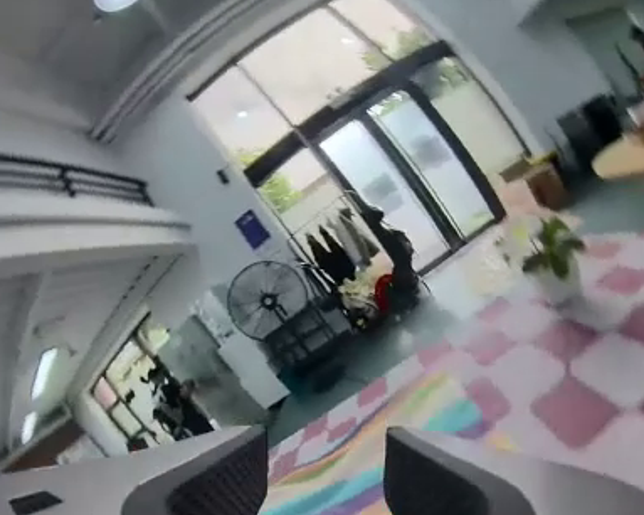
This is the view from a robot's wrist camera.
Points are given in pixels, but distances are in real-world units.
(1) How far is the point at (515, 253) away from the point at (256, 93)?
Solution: distance from the point at (515, 253) to the point at (256, 93) is roughly 4.25 m
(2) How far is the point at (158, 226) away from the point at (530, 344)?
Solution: distance from the point at (158, 226) to the point at (530, 344) is roughly 3.39 m
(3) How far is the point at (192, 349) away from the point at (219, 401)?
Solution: distance from the point at (192, 349) to the point at (219, 401) is roughly 0.80 m
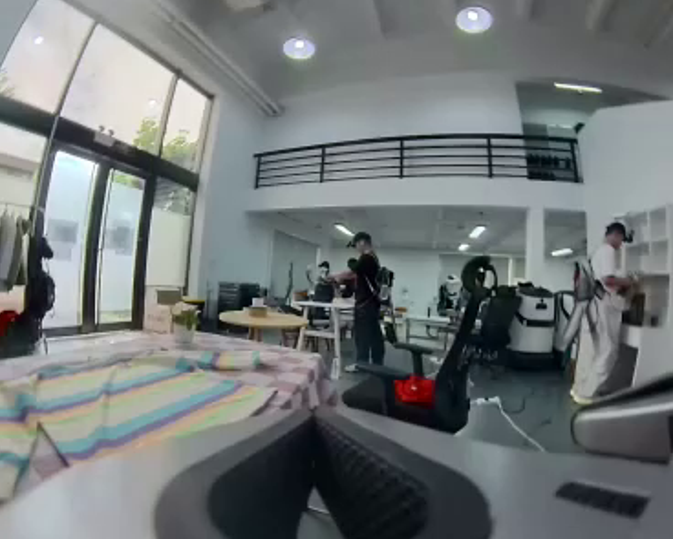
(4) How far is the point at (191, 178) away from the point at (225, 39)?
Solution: distance from the point at (191, 178) to the point at (225, 39) is roughly 2.78 m
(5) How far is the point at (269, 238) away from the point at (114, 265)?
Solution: distance from the point at (269, 238) to the point at (114, 265) is roughly 3.78 m
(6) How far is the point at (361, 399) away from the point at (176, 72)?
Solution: distance from the point at (361, 399) to the point at (176, 72) is roughly 5.63 m
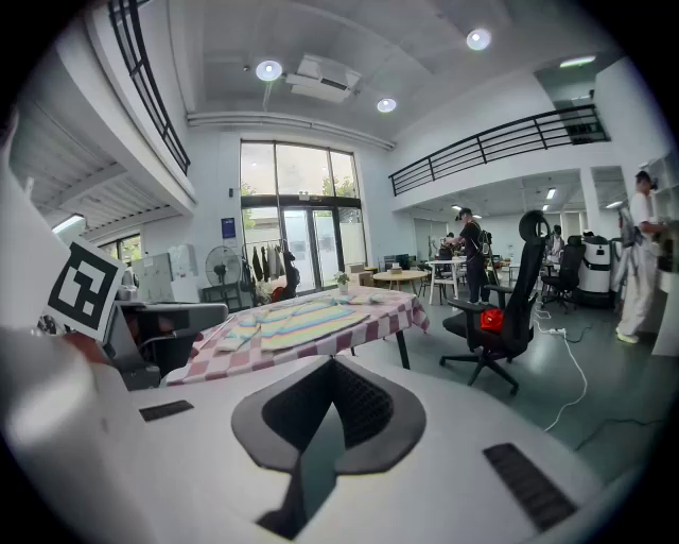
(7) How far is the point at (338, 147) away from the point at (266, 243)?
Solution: distance from the point at (338, 147) to the point at (266, 243) is roughly 3.90 m
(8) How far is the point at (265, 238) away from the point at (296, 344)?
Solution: distance from the point at (265, 238) to the point at (296, 344) is roughly 3.80 m
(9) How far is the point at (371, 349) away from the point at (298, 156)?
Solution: distance from the point at (371, 349) to the point at (298, 156) is roughly 5.08 m
